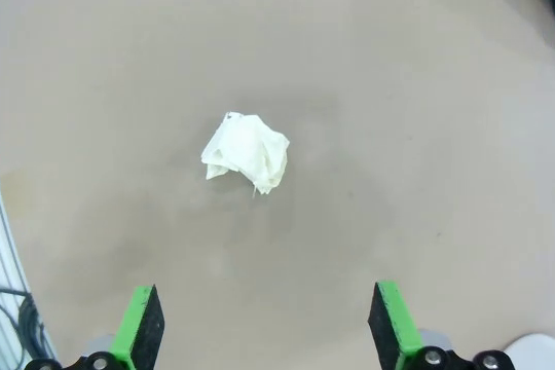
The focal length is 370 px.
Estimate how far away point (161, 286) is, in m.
0.305
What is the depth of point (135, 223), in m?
0.299
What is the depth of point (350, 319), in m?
0.312
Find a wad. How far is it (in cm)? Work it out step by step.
Pixel: (247, 151)
Opposite edges: (209, 141), (287, 162)
Span in the image = sqrt((287 - 209)^2 + (162 - 141)^2) = 81 px
Actual span: about 6.0 cm
Distance from the camera = focal length * actual span / span in the image = 370 * 6.0 / 81 = 27.4 cm
